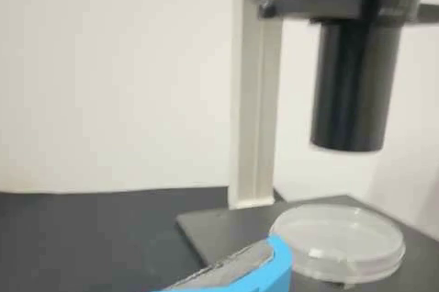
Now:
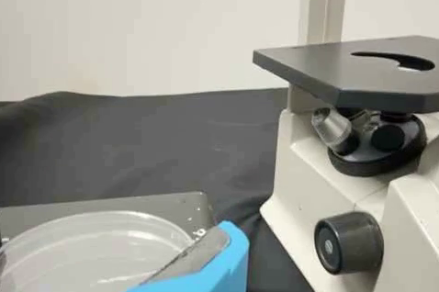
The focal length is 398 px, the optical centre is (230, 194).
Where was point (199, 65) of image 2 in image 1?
[144, 161]
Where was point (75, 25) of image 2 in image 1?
[11, 121]
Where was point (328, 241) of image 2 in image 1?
out of view
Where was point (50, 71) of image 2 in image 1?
out of view
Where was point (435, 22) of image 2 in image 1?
hidden
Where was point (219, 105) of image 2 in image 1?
[163, 206]
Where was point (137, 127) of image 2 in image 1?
[69, 236]
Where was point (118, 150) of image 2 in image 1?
[41, 272]
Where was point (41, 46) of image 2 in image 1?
out of view
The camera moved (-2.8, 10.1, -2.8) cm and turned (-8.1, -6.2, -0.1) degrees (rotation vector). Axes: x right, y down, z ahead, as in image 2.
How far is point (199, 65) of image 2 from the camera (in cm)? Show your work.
Match in image 1: (144, 161)
Lens distortion: small
With the camera's turn undone = (144, 161) rotated by (8.1, 6.2, 0.1) degrees = (187, 104)
Shift in y = 104 - 65 = 39 px
Pixels from centre = 104 - 194 = -90 px
Depth = (focal length · move down - pixels from centre · move ahead) / shift = (398 · 10.1 - (-90) · (-2.8)) / 39 = (4019.8 - 252) / 39 = 3767.8 / 39 = 96.6 cm
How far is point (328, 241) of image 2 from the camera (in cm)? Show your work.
Match in image 1: out of view, so can't triangulate
Depth ≈ 28.3 cm
